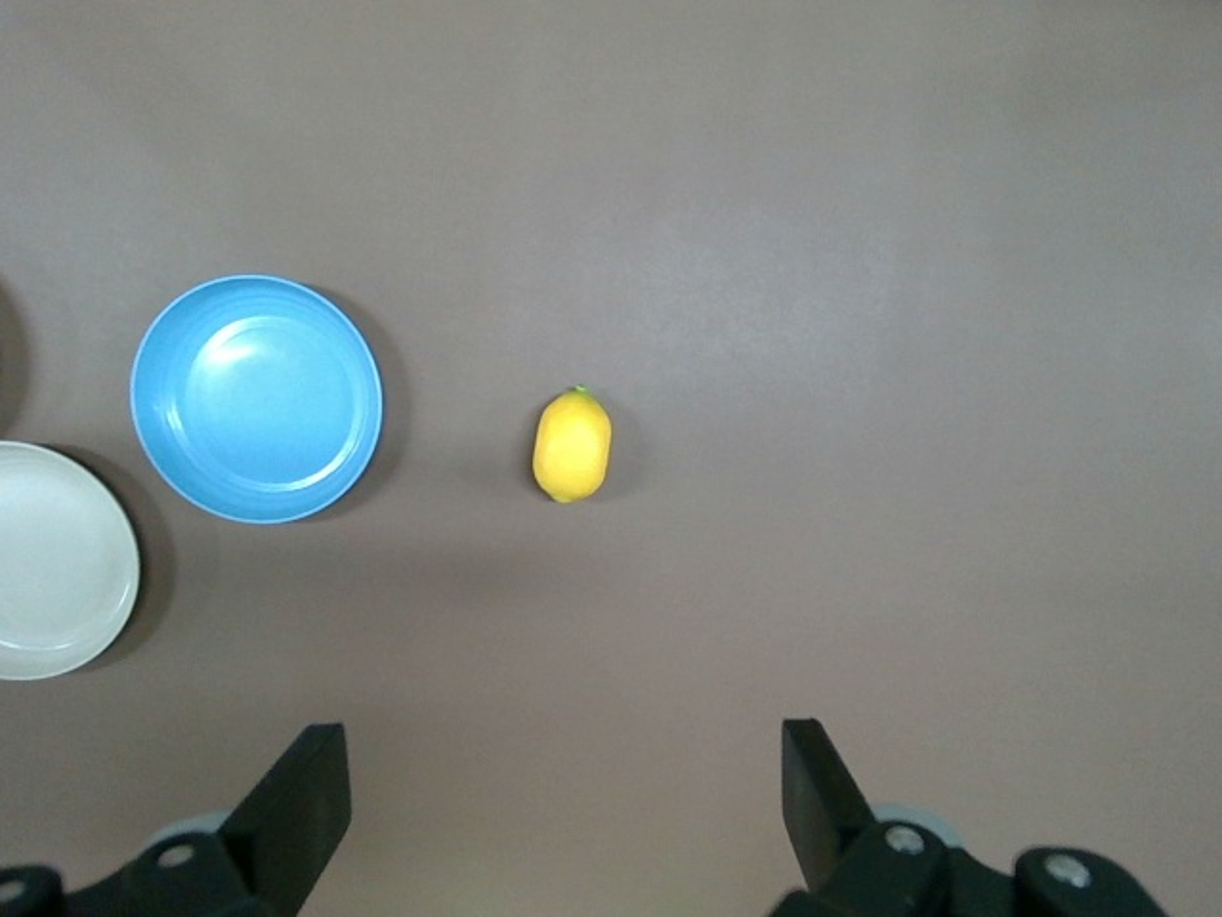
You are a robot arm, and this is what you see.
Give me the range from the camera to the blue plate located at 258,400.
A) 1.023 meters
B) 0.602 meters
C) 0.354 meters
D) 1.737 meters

B)

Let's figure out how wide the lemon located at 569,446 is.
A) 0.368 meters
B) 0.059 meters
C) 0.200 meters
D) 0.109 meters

B)

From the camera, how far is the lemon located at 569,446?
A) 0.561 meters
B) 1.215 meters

A)

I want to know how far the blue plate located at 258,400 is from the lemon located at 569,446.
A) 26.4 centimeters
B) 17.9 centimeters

A)

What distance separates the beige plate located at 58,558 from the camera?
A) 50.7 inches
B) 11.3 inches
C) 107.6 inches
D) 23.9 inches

D)

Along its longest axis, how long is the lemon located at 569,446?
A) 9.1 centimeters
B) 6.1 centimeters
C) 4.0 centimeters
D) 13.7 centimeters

A)

